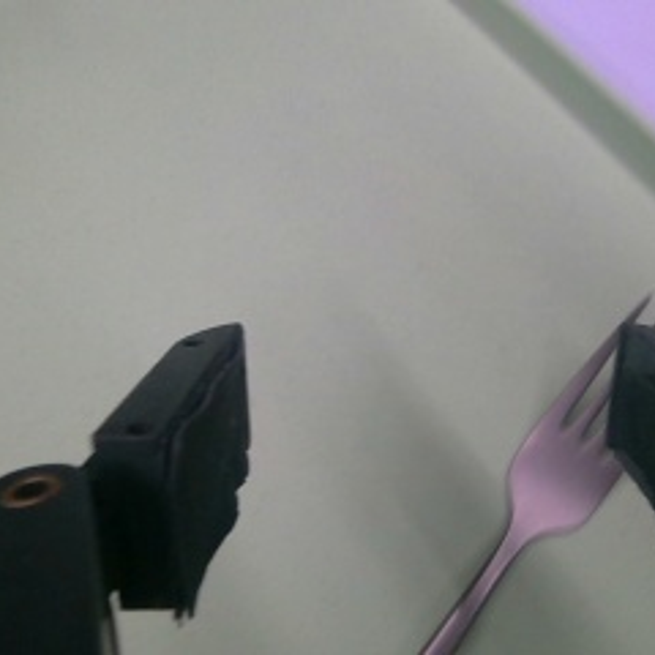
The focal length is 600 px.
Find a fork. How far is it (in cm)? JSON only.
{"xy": [563, 470], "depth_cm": 15.7}
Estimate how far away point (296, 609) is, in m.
0.153
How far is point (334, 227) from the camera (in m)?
0.191
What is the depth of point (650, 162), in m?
0.177
